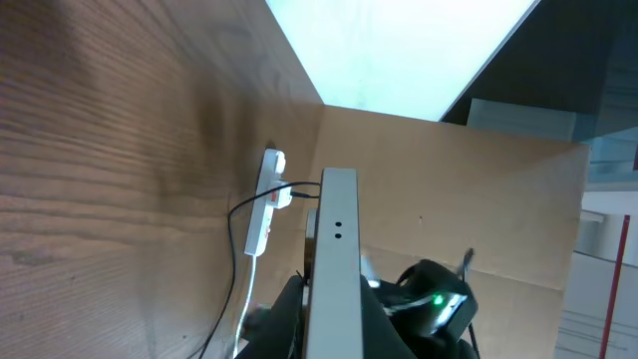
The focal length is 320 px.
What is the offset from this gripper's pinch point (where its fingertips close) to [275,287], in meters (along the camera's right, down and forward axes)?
(-0.127, 0.263, 0.797)

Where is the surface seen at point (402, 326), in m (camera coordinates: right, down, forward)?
(0.081, 0.148, 0.326)

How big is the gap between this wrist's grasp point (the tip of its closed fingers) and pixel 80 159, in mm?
235

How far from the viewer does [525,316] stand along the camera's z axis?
0.87 m

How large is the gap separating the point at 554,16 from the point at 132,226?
2.301 feet

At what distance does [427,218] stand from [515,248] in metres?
0.25

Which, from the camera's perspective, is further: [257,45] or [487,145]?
[487,145]

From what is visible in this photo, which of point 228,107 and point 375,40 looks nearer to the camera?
point 228,107

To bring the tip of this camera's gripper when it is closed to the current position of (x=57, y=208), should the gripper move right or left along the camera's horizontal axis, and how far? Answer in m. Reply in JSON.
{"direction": "left", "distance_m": 0.189}

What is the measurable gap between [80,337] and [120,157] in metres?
0.16

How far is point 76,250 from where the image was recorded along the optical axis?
25.2 cm

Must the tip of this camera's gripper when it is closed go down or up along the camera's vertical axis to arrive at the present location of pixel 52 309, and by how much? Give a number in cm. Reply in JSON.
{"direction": "down", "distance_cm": 6.4}

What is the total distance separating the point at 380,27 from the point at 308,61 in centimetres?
23.1

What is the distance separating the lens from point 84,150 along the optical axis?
0.792ft

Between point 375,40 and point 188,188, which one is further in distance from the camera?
point 375,40

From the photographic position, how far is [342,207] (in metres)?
0.10

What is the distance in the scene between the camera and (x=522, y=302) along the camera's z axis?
873mm

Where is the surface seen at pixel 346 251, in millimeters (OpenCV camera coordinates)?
(7, 19, 88)

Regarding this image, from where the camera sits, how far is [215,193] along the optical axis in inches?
18.03

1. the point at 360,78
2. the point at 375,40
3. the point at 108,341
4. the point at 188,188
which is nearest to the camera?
the point at 108,341

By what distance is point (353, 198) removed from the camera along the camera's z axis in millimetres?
108

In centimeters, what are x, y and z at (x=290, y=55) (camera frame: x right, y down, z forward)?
(-6.2, -24.7, 64.0)

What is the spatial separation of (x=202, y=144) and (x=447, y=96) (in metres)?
0.59

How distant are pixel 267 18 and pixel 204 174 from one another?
0.27 meters

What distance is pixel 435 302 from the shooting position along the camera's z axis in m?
0.31

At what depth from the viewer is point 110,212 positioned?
0.28m

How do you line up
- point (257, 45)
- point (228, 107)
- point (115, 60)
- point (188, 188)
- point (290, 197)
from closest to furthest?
point (115, 60) → point (188, 188) → point (228, 107) → point (257, 45) → point (290, 197)
